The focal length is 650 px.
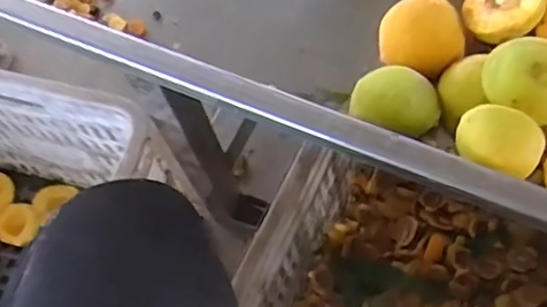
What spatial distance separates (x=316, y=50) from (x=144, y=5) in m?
0.14

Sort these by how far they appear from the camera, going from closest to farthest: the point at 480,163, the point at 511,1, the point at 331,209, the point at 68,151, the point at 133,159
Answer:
the point at 480,163, the point at 511,1, the point at 133,159, the point at 331,209, the point at 68,151

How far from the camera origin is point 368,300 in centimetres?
71.2

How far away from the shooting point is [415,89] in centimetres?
43.7

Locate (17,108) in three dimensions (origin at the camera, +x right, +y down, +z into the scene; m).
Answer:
(-0.275, -0.046, 0.763)

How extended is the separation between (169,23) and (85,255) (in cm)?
19.6

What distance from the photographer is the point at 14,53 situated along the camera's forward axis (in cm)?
108.2

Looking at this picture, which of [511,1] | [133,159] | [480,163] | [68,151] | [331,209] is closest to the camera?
[480,163]

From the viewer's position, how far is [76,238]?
0.47 metres

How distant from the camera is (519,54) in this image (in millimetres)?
401

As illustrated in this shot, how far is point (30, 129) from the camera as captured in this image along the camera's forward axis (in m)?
0.81

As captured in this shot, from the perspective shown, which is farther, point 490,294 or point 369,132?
point 490,294

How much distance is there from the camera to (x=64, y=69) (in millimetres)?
1058

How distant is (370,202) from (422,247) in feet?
0.27

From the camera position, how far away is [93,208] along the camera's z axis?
1.563 ft

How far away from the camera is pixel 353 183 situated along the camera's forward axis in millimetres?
772

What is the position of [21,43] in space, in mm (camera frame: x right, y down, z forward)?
(-382, -166, 1085)

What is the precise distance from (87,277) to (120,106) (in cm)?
24.2

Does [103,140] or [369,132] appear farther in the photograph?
[103,140]

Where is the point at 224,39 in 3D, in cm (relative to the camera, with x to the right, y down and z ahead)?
(-3.7, -9.0, 53.7)

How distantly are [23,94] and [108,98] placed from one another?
0.10 metres

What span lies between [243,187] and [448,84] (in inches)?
19.41

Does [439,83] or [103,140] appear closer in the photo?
[439,83]
